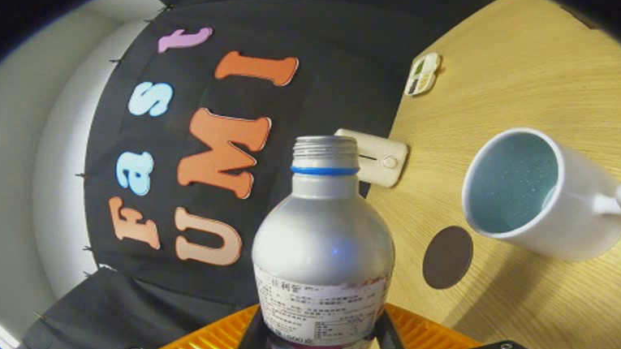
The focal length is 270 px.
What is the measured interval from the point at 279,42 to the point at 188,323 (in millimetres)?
1308

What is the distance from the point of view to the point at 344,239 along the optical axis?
0.295ft

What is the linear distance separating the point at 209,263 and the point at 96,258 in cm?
74.1

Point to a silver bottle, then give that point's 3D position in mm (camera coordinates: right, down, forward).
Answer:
(324, 246), at (5, 28, 88)

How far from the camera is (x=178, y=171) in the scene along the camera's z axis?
871 millimetres

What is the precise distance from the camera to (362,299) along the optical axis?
88mm

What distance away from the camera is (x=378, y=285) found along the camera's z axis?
0.092m

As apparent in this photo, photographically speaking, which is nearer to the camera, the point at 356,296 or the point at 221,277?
the point at 356,296

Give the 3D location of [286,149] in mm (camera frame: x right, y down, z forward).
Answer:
(-77, -92, 841)

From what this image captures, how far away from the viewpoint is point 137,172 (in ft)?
2.870

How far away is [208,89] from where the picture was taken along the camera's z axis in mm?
781

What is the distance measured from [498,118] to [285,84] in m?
0.642

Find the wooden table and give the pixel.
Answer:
(541, 75)

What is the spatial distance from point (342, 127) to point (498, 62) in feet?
1.872

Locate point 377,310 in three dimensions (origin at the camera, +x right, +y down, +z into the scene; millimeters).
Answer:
(29, 66, 97)

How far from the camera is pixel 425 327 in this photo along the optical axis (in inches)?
3.60

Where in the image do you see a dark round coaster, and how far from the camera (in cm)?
[446, 256], 29.1 cm

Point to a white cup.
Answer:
[545, 194]

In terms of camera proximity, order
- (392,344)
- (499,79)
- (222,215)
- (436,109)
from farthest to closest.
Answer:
(222,215) > (436,109) > (499,79) > (392,344)

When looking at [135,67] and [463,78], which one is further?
[135,67]

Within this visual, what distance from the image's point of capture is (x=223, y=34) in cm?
72.0
